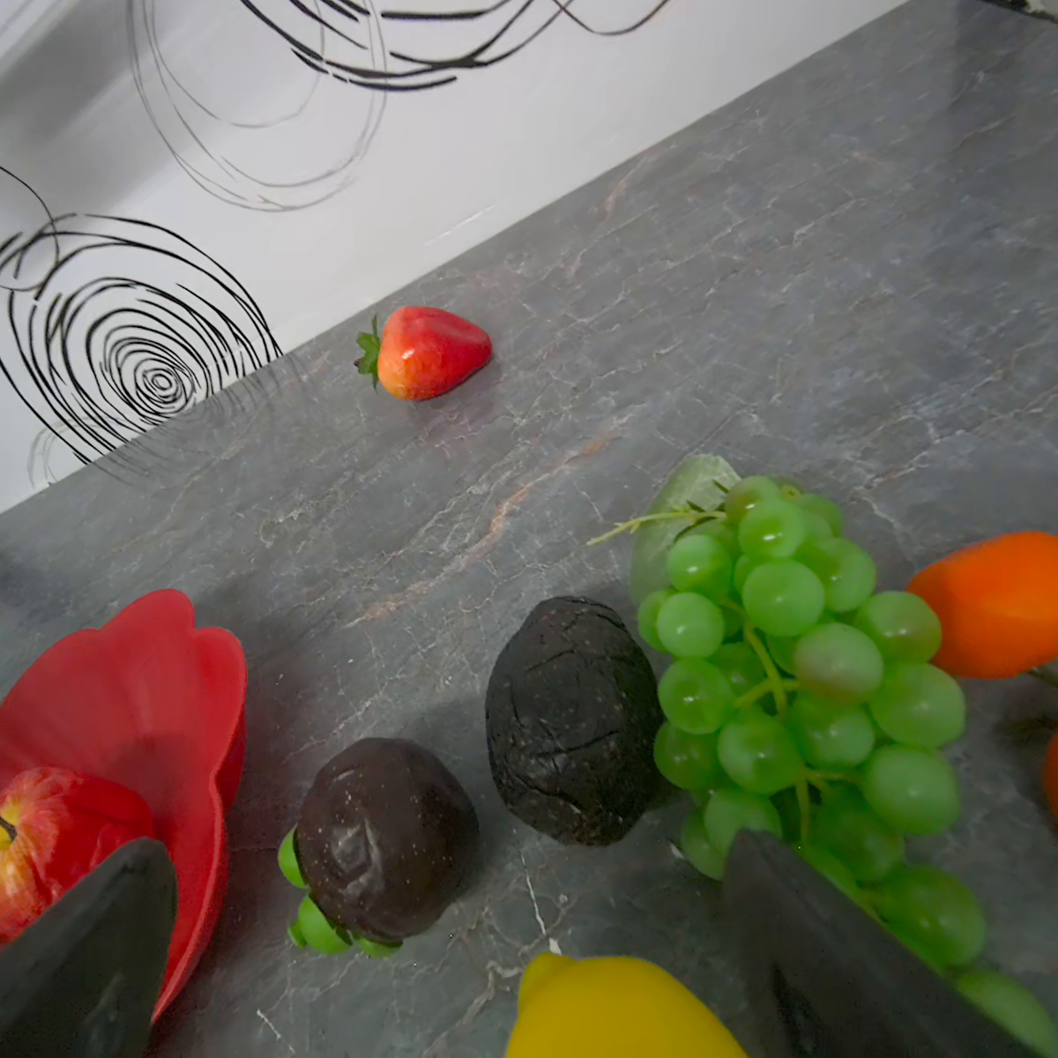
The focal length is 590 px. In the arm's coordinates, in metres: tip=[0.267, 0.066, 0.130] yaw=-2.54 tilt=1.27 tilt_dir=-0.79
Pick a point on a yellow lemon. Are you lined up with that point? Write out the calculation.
Yellow lemon: pixel (599, 1008)
Going straight down, the gripper lands at: (596, 952)
Error right in the picture ≈ 0.001 m
Error up in the picture ≈ -0.011 m
Picture right, in the arm's axes = (cos(yaw), sin(yaw)) = (cos(-2.54), sin(-2.54)) = (-0.824, -0.566)
Picture up, in the arm's axes = (-sin(yaw), cos(yaw)) = (0.566, -0.824)
Move = error right × picture right + error up × picture up = 0.001 × (-0.824, -0.566) + (-0.011) × (0.566, -0.824) = (-0.007, 0.008) m
Goal = tip + move = (0.267, 0.066) + (-0.007, 0.008) = (0.260, 0.074) m
Distance to move = √((-0.007)² + 0.008²) = 0.011 m
Lined up (within 0.02 m)? 0.011 < 0.02, so yes
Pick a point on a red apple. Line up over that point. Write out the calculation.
Red apple: pixel (57, 821)
Going straight down, the gripper lands at: (596, 952)
Error right in the picture ≈ -0.216 m
Error up in the picture ≈ 0.058 m
Picture right, in the arm's axes = (cos(yaw), sin(yaw)) = (cos(-2.54), sin(-2.54)) = (-0.824, -0.566)
Picture up, in the arm's axes = (-sin(yaw), cos(yaw)) = (0.566, -0.824)
Move = error right × picture right + error up × picture up = -0.216 × (-0.824, -0.566) + 0.058 × (0.566, -0.824) = (0.211, 0.074) m
Goal = tip + move = (0.267, 0.066) + (0.211, 0.074) = (0.478, 0.140) m
Distance to move = √(0.211² + 0.074²) = 0.224 m
Lined up to begin with (within 0.02 m)? 0.224 ≥ 0.02, so no
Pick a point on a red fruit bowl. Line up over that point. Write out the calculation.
Red fruit bowl: pixel (122, 707)
Going straight down, the gripper lands at: (596, 952)
Error right in the picture ≈ -0.269 m
Error up in the picture ≈ 0.138 m
Picture right, in the arm's axes = (cos(yaw), sin(yaw)) = (cos(-2.54), sin(-2.54)) = (-0.824, -0.566)
Picture up, in the arm's axes = (-sin(yaw), cos(yaw)) = (0.566, -0.824)
Move = error right × picture right + error up × picture up = -0.269 × (-0.824, -0.566) + 0.138 × (0.566, -0.824) = (0.300, 0.039) m
Goal = tip + move = (0.267, 0.066) + (0.300, 0.039) = (0.567, 0.105) m
Distance to move = √(0.300² + 0.039²) = 0.303 m
Lined up to begin with (within 0.02 m)? 0.303 ≥ 0.02, so no
